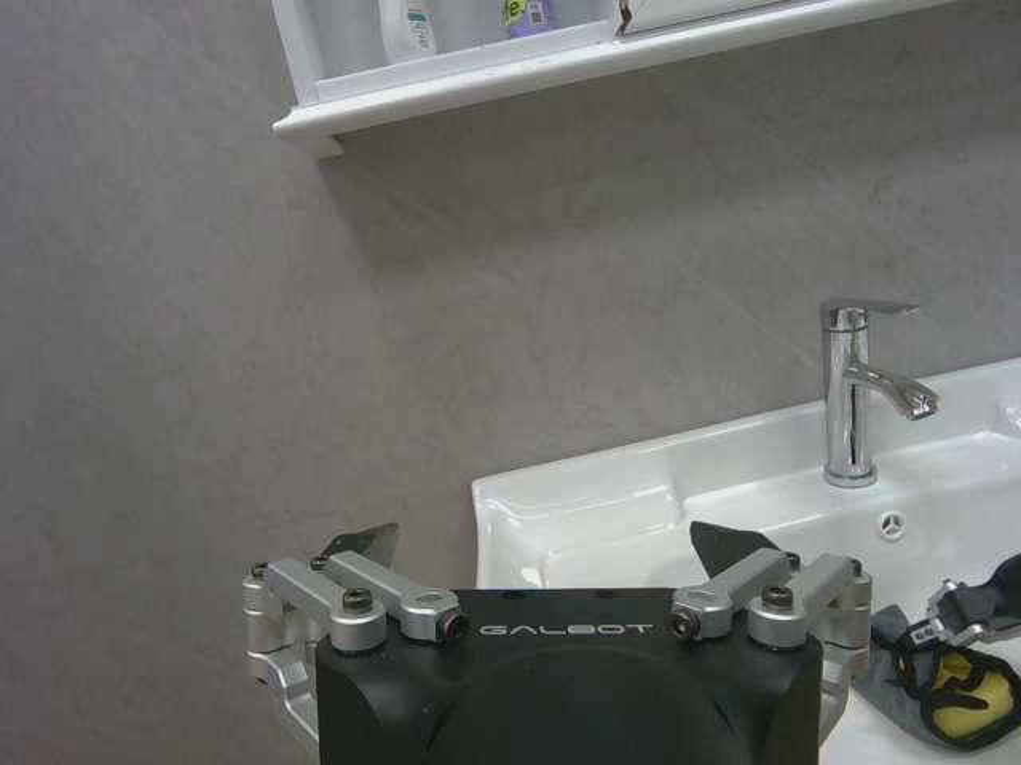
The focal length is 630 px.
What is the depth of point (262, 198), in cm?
63.0
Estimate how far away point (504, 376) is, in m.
0.683
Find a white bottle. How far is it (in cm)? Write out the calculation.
Pixel: (406, 24)
Edge pixels: (381, 32), (431, 24)
Span in the image = sqrt((431 - 381)^2 + (32 - 24)^2) = 51 px
True span ≈ 4.4 cm
Distance = focal length * true span / span in the image = 630 * 4.4 / 51 = 54.4 cm
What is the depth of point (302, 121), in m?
0.500
